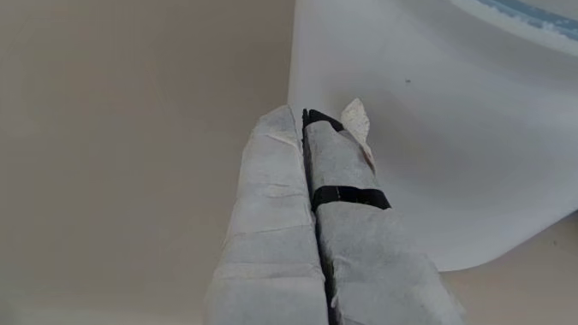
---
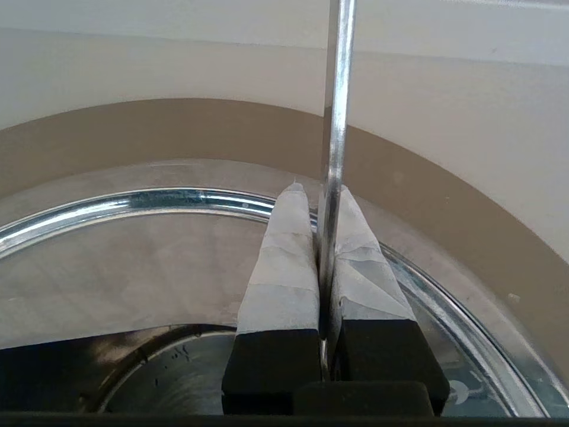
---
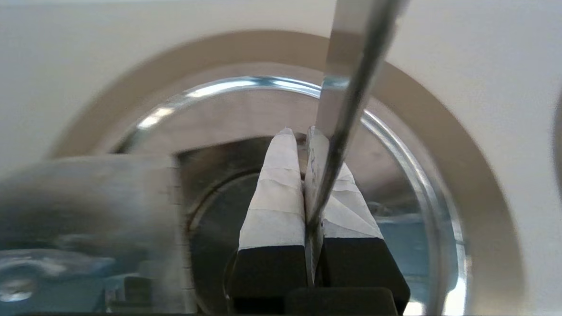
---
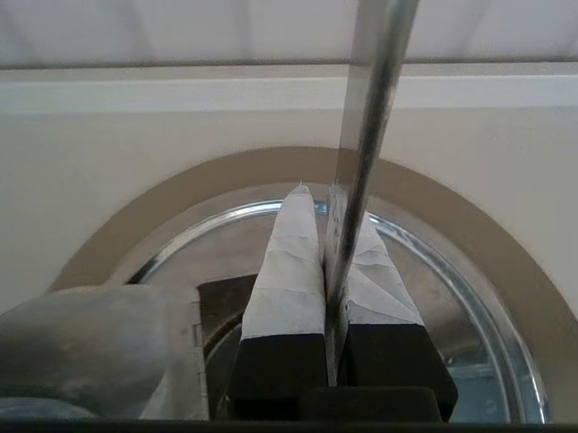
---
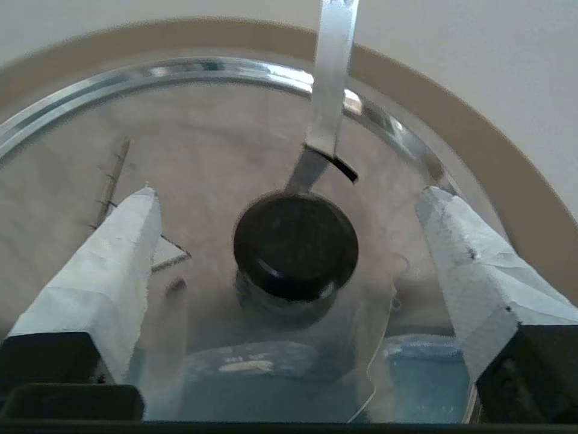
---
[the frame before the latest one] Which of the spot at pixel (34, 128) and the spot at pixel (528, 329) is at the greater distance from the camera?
spot at pixel (34, 128)

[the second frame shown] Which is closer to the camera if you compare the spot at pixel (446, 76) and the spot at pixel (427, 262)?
spot at pixel (427, 262)

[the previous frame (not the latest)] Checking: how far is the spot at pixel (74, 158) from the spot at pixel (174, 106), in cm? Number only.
8.2

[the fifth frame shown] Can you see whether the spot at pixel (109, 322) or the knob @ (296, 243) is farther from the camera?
knob @ (296, 243)

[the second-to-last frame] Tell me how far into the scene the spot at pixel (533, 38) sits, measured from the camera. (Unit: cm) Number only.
26.9

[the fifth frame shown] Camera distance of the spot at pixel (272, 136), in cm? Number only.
19.4

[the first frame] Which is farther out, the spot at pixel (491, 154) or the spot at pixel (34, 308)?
spot at pixel (34, 308)

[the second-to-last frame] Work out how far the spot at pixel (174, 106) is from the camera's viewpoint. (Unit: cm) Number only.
29.9

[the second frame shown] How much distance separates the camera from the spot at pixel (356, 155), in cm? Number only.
15.9

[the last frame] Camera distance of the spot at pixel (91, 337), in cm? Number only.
7.1

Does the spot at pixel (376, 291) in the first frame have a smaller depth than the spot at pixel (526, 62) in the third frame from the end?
yes

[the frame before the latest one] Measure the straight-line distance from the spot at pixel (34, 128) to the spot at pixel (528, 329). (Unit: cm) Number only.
36.8

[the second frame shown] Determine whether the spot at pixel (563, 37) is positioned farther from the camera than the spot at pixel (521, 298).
yes

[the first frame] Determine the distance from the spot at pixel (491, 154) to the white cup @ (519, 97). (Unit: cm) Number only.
1.8

